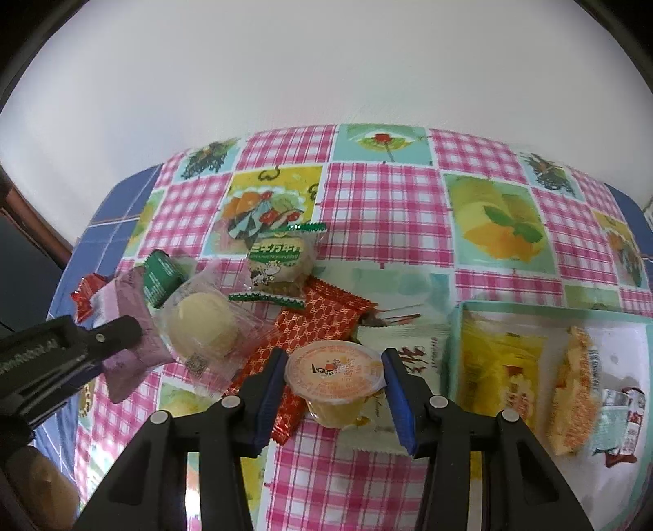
Checking: how far is the white packet seen at (412, 351) from my camera right now? Answer in mm. Answer in a sentence.
Answer:
I'd estimate 152 millimetres.
For this photo, is point (189, 254) or the orange-red wafer pack seen at (318, 323) closer to the camera? Answer in a sentence.
Answer:
It looks like the orange-red wafer pack seen at (318, 323) is nearer.
Going by depth from the camera, is the orange jelly cup seen at (335, 370) the nearer one relative to the teal tray seen at (455, 347)?
Answer:
yes
Give me the depth of the cow-print cookie pack seen at (280, 262). Answer in mm. Answer in a sentence.
Answer:
The camera is 187 millimetres from the cow-print cookie pack seen at (280, 262).
Find the real distance, not the image one, between the teal tray seen at (455, 347) and point (362, 382). Answer in mm. Answer in a sentence.
Answer:
I'd say 73 millimetres.
How far back from the lens is the wrapped yellow bun seen at (204, 327)? Answer in mm. Answer in a sentence.
Answer:
The wrapped yellow bun seen at (204, 327) sits about 158 millimetres away.
What distance is point (324, 165) from the camera at? Answer in mm. Tell me briefly.
Answer:
Maybe 260 millimetres.
